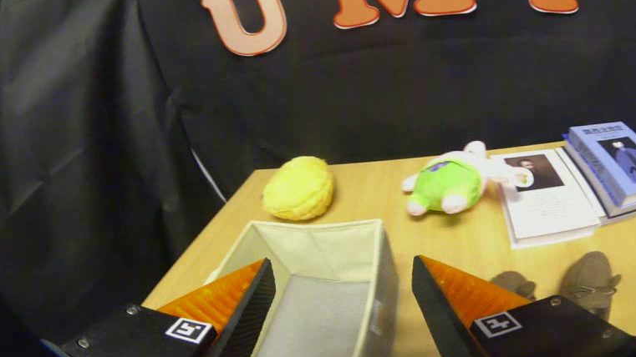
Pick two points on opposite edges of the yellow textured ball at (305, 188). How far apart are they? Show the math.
Real span ≈ 14.8 cm
Edges: (264, 188), (333, 188)
Span in pixels = 333 − 264 = 69 px
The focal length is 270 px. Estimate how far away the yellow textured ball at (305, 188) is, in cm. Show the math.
Depth = focal length × real span / span in pixels = 270 × 14.8 / 69 = 57.9 cm
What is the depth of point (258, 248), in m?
0.352
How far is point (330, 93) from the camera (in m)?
0.763
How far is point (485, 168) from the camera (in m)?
0.420
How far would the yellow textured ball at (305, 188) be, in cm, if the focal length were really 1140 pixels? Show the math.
Depth = focal length × real span / span in pixels = 1140 × 14.8 / 69 = 244.5 cm
